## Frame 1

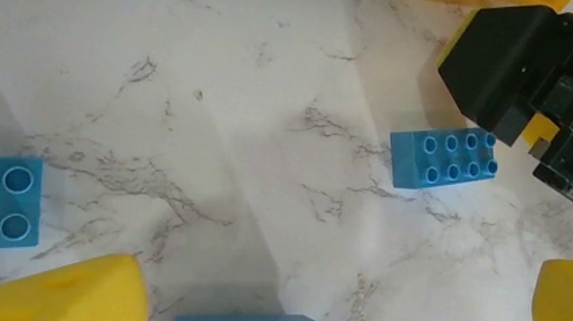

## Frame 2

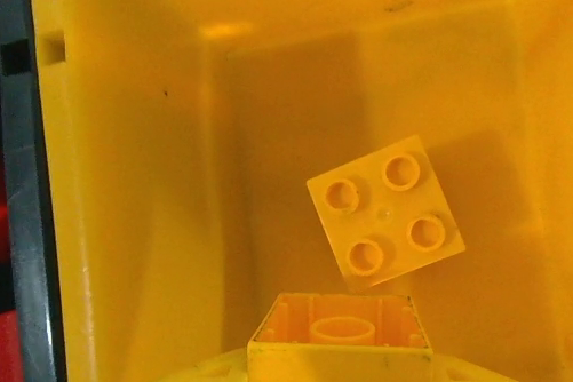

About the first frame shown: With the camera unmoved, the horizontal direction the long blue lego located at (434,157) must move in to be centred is left.
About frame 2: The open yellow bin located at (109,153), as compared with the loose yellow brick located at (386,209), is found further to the left in the image.
